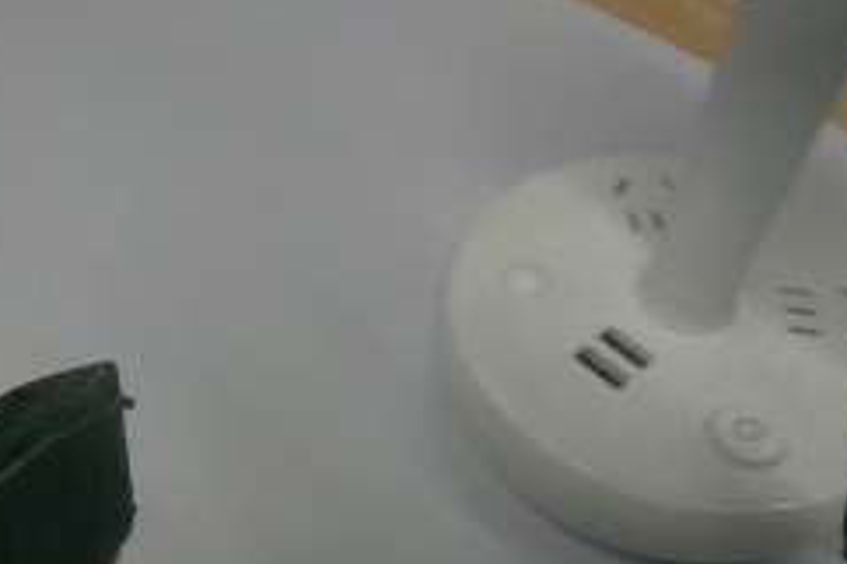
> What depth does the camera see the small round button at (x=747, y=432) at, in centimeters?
16.2 cm
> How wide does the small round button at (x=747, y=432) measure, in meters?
0.015 m
